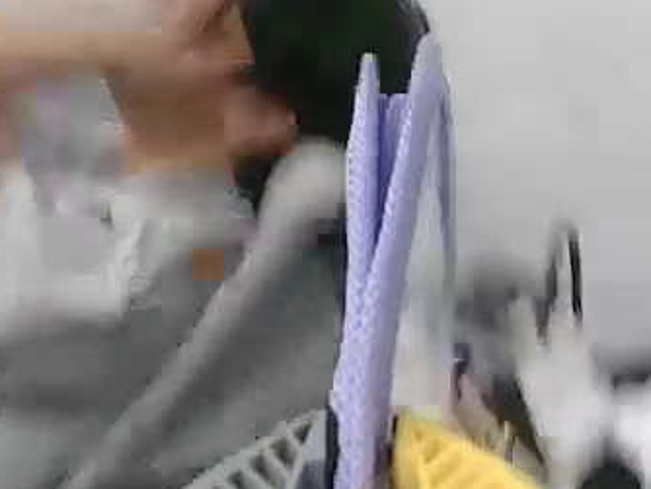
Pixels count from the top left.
Tell me if the surface at (620, 156) is nearer to the camera than 2 m.
=> Yes.
What's the depth of the surface at (642, 96) in this frame?
=> 0.950 m.
Depth of the surface at (552, 26) from the viewer?
=> 1.026 m.
Between the surface at (642, 96) and the surface at (620, 110), how far is it?
=> 0.034 m.
Measure the surface at (620, 156) to the surface at (552, 26), straight line.
=> 0.176 m.
Tell me the distance between the camera and the surface at (620, 110).
=> 0.978 m.
